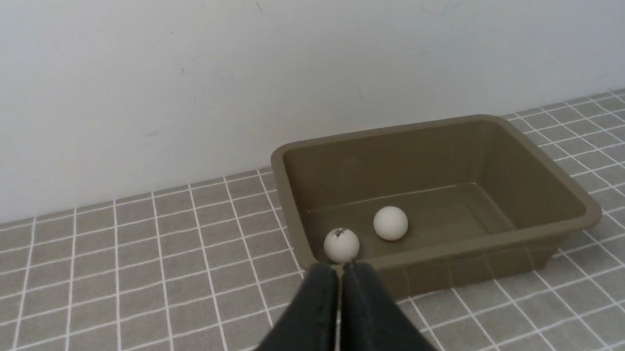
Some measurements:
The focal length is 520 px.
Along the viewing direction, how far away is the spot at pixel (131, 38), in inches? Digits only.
23.2
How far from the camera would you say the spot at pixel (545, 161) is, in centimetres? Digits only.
58.6
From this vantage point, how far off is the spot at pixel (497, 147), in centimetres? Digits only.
66.3
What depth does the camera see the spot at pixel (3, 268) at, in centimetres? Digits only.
59.8
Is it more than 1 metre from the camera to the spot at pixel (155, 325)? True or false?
false
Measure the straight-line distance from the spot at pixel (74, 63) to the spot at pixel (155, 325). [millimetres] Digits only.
301
